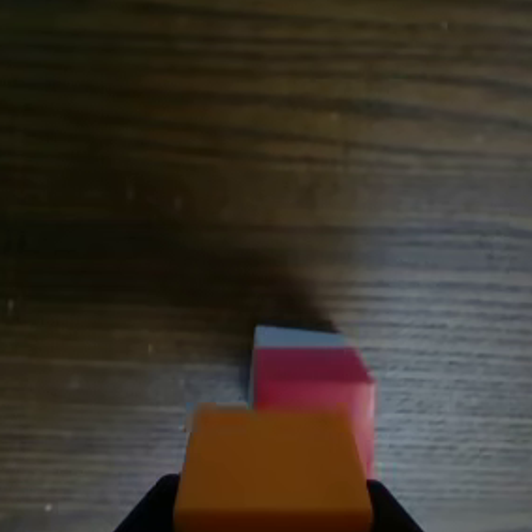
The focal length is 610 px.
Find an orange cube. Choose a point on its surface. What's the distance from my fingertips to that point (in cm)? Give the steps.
Where the fingertips would meet: at (264, 516), depth ≈ 9.6 cm
Orange cube: at (273, 508), depth ≈ 7.7 cm
Ahead = object depth − fingertip depth = 7.7 − 9.6 = -1.9 cm
Right of the fingertips ≈ 0.1 cm
Down from the fingertips ≈ -0.8 cm
Total distance = √(ahead² + right² + down²) = √((-1.9)² + 0.1² + (-0.8)²) = 2.1 cm
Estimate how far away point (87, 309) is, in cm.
17.6
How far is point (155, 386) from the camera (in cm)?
18.2
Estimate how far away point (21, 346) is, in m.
0.178
